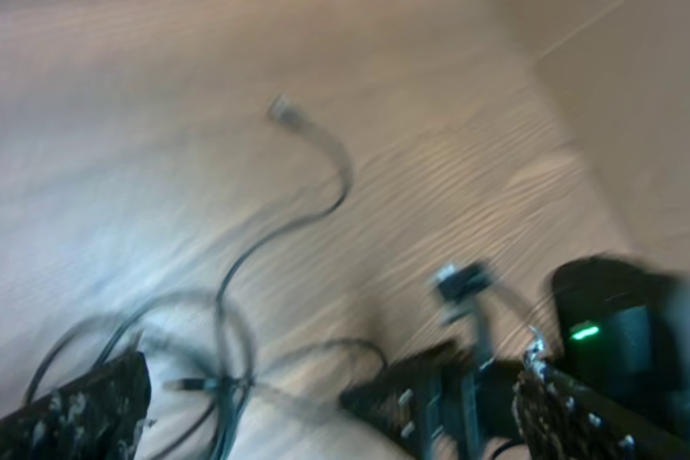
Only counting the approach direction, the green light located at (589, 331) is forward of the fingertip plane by 102 millimetres.
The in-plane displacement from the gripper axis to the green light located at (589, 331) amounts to 133 millimetres to the right and 72 millimetres down.
